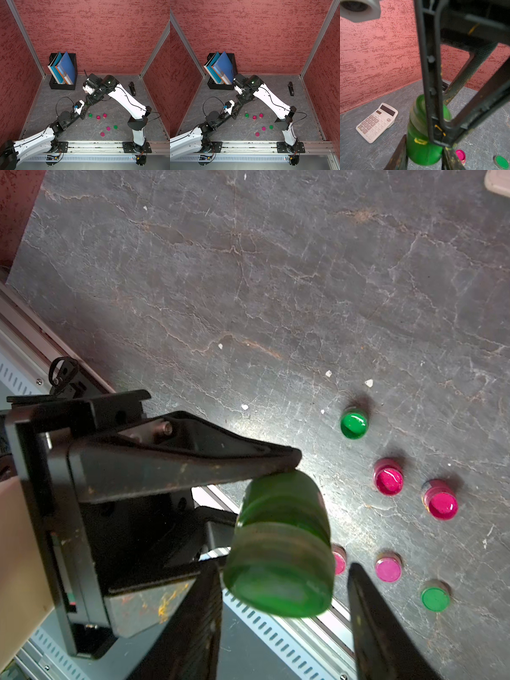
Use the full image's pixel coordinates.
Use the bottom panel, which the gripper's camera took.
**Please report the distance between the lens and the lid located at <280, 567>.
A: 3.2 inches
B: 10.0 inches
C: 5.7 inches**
A: 3.2 inches

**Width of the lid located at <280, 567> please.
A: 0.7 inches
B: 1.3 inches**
B: 1.3 inches

